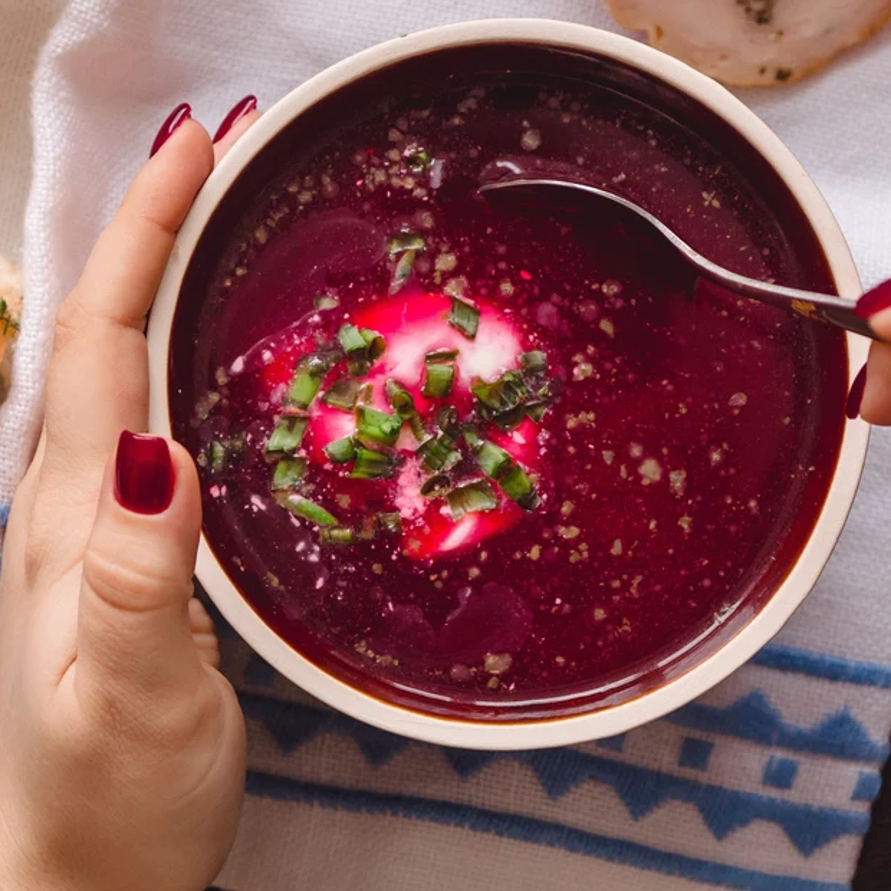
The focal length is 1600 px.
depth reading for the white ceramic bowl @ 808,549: 0.41 metres
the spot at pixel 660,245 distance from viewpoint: 0.41 metres
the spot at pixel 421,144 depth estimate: 0.41 metres
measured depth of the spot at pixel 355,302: 0.41 metres
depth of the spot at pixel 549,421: 0.41 metres
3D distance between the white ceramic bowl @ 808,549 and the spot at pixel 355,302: 0.13 metres
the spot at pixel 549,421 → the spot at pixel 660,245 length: 0.05 metres
